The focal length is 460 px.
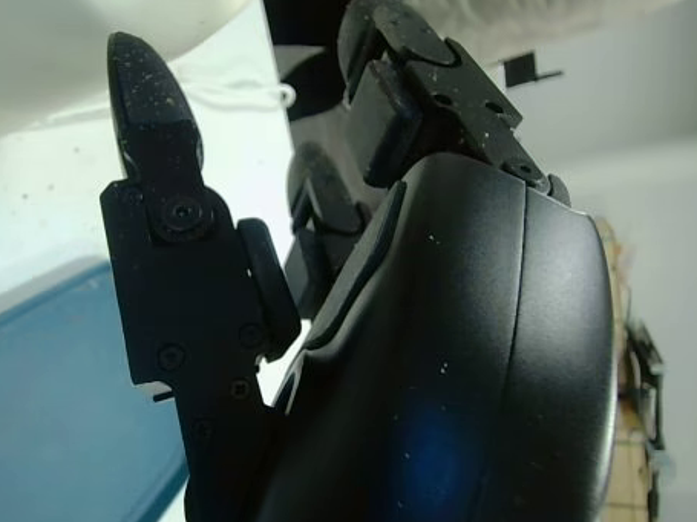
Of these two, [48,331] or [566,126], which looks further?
[566,126]

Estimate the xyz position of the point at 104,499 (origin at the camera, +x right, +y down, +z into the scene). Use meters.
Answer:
(-0.141, 0.139, 0.251)

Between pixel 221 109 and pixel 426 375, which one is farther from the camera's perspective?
pixel 221 109

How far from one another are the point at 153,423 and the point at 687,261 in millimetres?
3120

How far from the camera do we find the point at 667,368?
2.86 m

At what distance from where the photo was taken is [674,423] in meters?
2.90

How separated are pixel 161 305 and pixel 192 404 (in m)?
0.02

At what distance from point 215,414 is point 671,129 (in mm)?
3321

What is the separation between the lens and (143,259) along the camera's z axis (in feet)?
0.23

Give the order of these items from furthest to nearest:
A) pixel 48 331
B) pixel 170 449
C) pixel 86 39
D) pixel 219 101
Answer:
pixel 219 101, pixel 170 449, pixel 48 331, pixel 86 39

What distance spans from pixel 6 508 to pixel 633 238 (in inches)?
123.63

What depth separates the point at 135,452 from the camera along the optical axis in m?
0.28

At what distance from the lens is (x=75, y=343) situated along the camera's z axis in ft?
0.80

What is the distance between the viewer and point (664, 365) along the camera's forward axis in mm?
2868

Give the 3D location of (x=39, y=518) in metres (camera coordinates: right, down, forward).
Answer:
(-0.155, 0.130, 0.213)

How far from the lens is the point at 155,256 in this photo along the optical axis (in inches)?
2.85

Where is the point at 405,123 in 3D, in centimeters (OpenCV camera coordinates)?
(1.2, -2.9, 10.0)

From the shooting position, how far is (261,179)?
471mm

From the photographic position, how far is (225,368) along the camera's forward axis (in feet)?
0.23

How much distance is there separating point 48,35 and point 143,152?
0.199 feet

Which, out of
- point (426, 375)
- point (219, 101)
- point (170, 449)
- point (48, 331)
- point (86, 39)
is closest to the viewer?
point (426, 375)

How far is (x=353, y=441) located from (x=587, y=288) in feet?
0.14
